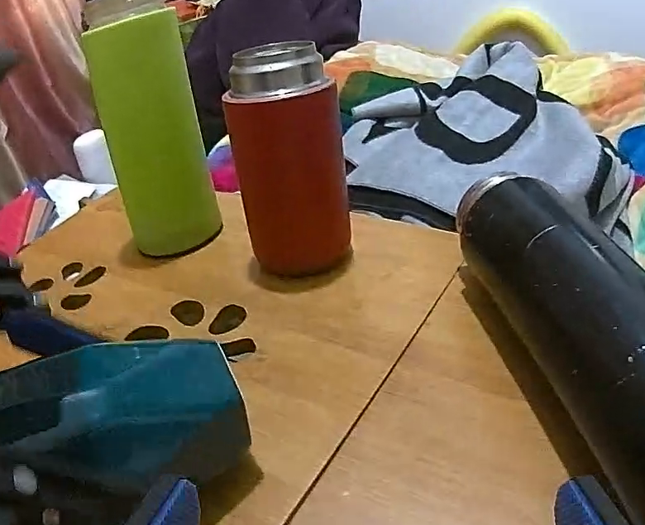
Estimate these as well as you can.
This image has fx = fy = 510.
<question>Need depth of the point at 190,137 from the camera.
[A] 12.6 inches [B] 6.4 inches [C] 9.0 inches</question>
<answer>[A]</answer>
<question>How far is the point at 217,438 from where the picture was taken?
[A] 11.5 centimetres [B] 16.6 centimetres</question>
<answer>[B]</answer>
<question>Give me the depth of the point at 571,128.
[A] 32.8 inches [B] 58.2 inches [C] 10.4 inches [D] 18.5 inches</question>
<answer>[D]</answer>
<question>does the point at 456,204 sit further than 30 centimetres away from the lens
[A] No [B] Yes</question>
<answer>[B]</answer>
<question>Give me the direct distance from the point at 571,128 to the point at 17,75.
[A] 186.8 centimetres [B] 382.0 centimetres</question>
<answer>[A]</answer>
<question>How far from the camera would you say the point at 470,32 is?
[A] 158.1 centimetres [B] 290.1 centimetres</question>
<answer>[A]</answer>
